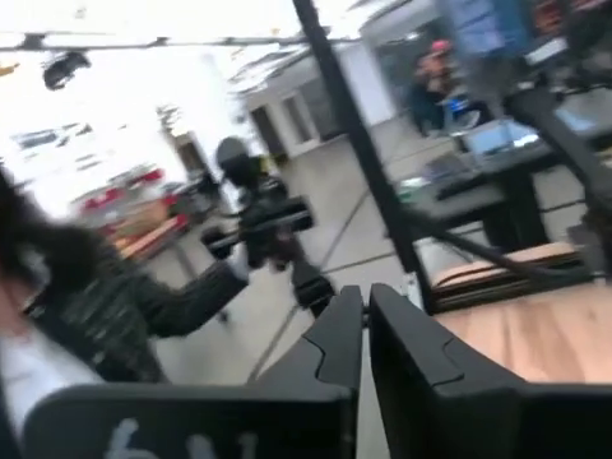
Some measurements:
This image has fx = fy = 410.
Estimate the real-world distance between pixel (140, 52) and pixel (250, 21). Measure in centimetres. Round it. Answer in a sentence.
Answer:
The 3D distance between pixel (140, 52) and pixel (250, 21) comes to 115 centimetres.
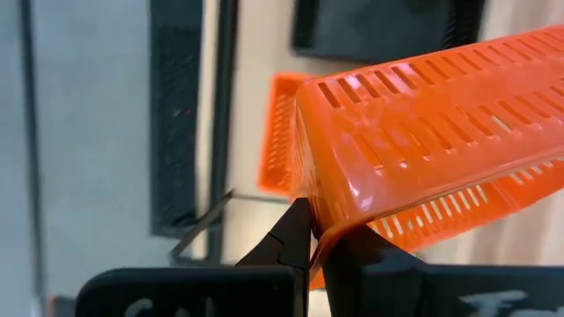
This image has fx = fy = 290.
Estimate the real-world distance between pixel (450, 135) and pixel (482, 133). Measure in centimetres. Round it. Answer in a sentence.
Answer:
The 3D distance between pixel (450, 135) and pixel (482, 133) comes to 1 centimetre.
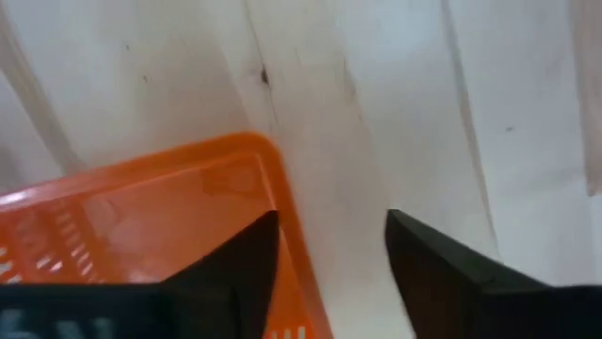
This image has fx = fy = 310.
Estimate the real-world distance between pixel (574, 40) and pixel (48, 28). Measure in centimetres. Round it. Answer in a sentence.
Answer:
The 3D distance between pixel (574, 40) and pixel (48, 28) comes to 21 centimetres.
